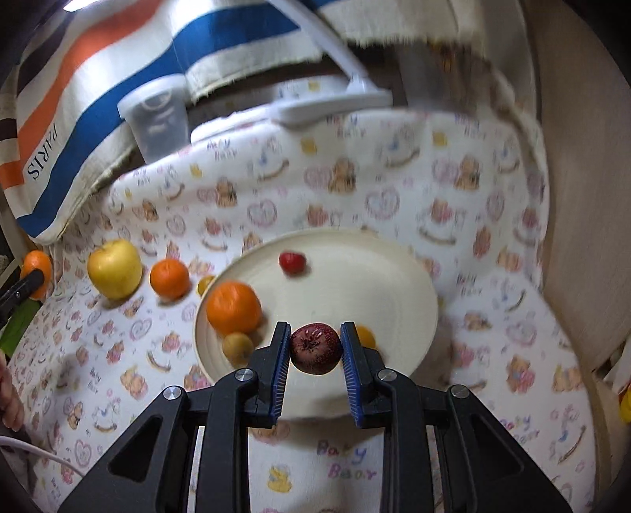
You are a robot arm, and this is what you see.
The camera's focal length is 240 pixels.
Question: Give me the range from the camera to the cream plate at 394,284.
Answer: 8.1 in.

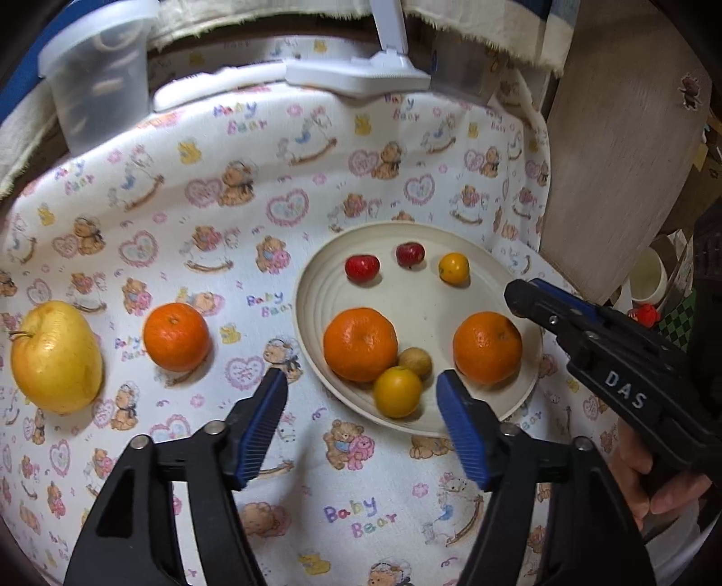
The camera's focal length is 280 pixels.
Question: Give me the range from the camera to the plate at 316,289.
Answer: 8.5 in.

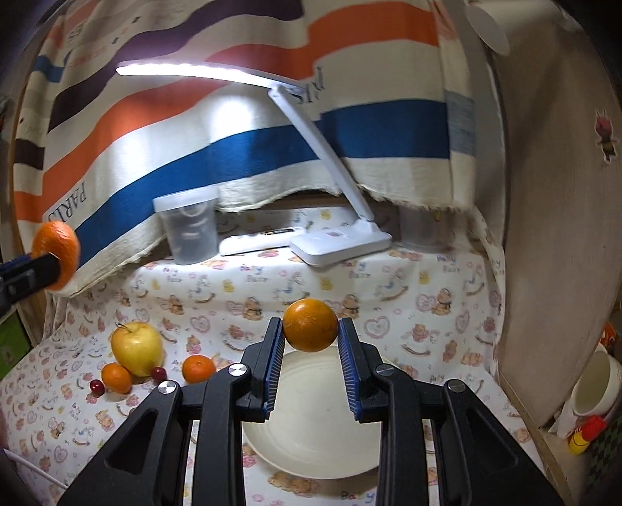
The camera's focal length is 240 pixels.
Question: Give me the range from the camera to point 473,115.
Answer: 6.4 in.

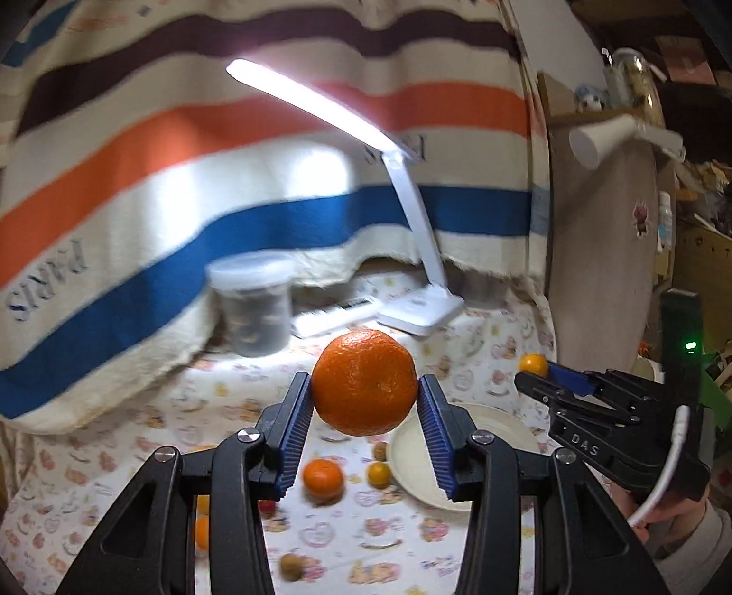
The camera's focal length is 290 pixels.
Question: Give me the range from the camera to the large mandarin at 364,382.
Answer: 4.1 in.

